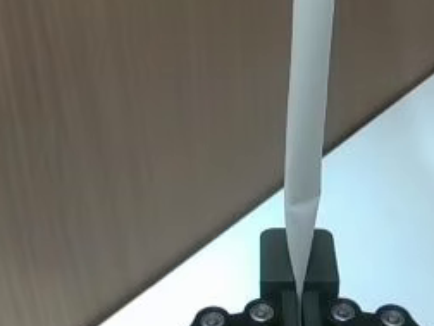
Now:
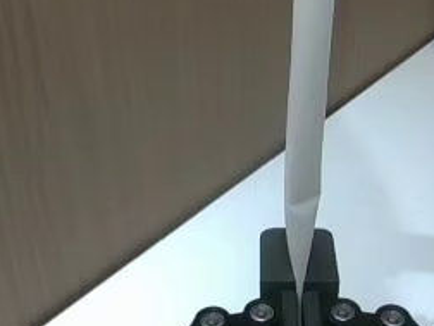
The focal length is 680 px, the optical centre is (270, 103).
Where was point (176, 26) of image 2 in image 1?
[187, 59]
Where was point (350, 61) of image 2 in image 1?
[359, 87]
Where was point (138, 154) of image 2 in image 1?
[153, 182]
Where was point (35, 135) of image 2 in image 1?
[54, 165]
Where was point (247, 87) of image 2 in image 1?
[257, 114]
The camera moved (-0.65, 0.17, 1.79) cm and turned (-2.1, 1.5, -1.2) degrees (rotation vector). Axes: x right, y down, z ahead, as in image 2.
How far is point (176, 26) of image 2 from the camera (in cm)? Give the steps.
Same point in image 1: (187, 59)
Lens distortion: small
With the camera's turn undone = (187, 59) rotated by (2.1, -1.5, 1.2) degrees = (170, 32)
Disparity in x = 170 - 176 = -6 px, too small to triangulate
Depth ≈ 46.1 cm
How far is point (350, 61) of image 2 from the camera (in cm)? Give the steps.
Same point in image 1: (359, 87)
Lens distortion: small
With the camera's turn undone = (359, 87) rotated by (2.1, -1.5, 1.2) degrees = (342, 64)
Disparity in x = 342 - 350 = -8 px, too small to triangulate
Depth ≈ 67.4 cm
